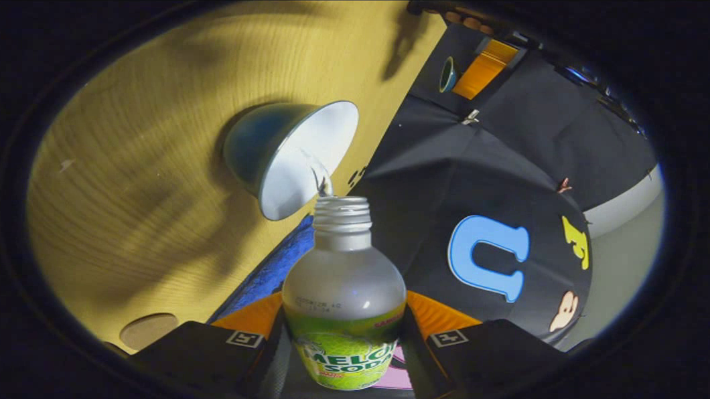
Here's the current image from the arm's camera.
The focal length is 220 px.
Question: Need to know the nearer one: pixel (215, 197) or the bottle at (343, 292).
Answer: Should be the bottle at (343, 292).

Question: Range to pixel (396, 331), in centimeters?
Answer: Roughly 9.1 centimeters.

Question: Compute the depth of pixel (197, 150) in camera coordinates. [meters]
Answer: The camera is 0.082 meters from pixel (197, 150).

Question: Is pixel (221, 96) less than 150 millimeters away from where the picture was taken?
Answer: Yes.

